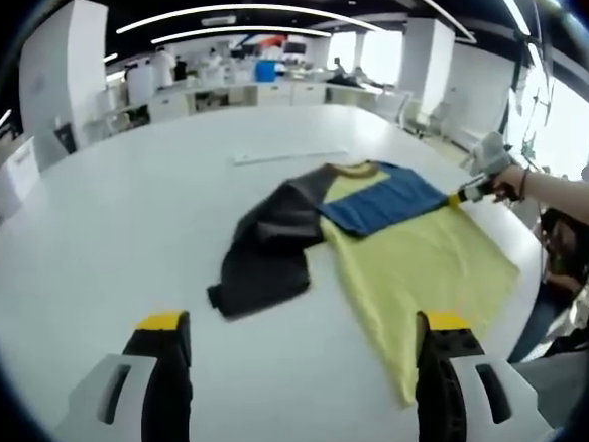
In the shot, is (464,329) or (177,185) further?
(177,185)

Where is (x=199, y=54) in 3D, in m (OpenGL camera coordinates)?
(-2.793, 4.770, -4.323)

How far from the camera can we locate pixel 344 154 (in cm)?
51.5

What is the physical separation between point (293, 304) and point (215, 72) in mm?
2275

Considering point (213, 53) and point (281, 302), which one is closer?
point (281, 302)

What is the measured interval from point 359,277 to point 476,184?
31.6cm

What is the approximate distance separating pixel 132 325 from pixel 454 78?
5491 mm

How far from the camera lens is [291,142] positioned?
54.9 cm

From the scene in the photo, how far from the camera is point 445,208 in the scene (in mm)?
373

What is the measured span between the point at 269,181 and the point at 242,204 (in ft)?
0.275

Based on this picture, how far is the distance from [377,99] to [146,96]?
2519 millimetres

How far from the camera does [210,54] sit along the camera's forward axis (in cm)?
425.9

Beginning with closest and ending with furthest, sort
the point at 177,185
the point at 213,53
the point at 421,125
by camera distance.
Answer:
the point at 177,185, the point at 421,125, the point at 213,53

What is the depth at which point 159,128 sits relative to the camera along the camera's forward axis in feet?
2.236

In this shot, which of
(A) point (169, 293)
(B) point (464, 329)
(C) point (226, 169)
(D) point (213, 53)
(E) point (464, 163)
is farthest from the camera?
(D) point (213, 53)

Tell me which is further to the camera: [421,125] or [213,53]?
[213,53]

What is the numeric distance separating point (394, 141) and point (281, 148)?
1.391 feet

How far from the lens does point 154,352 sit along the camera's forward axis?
0.202 feet

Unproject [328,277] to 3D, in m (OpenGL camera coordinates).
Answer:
(0.040, -0.067, -0.247)

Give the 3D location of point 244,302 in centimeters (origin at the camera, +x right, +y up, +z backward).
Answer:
(-5.2, -8.4, -20.8)

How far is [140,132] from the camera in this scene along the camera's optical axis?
2.190 feet

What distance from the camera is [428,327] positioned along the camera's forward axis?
2.91 inches

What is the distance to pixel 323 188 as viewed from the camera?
382 mm
